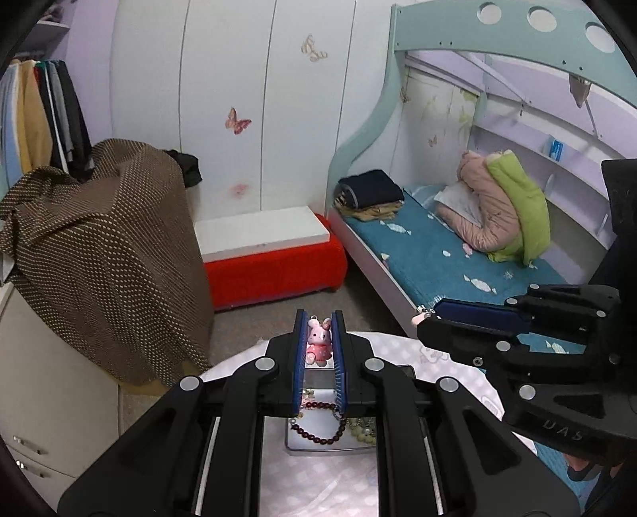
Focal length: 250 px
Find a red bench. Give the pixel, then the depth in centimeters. (275, 271), 111 cm
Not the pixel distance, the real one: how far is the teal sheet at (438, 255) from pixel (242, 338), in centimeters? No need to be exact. 100 cm
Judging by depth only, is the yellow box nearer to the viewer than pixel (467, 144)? yellow box not visible
